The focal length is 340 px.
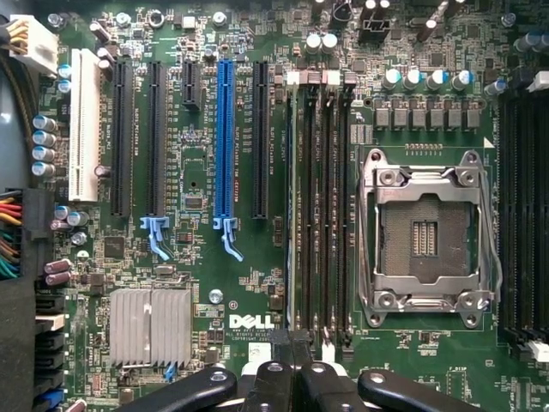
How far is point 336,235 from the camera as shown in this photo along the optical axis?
19.7 centimetres

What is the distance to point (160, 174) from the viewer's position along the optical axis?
0.199 meters

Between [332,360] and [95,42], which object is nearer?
[332,360]

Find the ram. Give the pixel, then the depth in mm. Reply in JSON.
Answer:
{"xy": [290, 215], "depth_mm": 184}

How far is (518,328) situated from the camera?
193 mm

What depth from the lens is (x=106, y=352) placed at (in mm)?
201

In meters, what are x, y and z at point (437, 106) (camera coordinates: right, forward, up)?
(0.097, 0.199, 0.062)

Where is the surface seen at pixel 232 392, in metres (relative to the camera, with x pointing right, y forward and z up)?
(-0.011, 0.085, -0.046)

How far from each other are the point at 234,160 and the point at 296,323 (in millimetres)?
102

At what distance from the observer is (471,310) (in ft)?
0.628

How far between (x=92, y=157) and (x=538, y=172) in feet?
0.855

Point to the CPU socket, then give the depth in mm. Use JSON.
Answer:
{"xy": [426, 236], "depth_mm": 197}

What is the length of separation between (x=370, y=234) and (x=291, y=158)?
0.065m

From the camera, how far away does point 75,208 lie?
0.661ft

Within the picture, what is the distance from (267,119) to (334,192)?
0.190 feet

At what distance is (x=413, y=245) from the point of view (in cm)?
19.6

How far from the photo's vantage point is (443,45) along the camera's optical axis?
20.0 cm
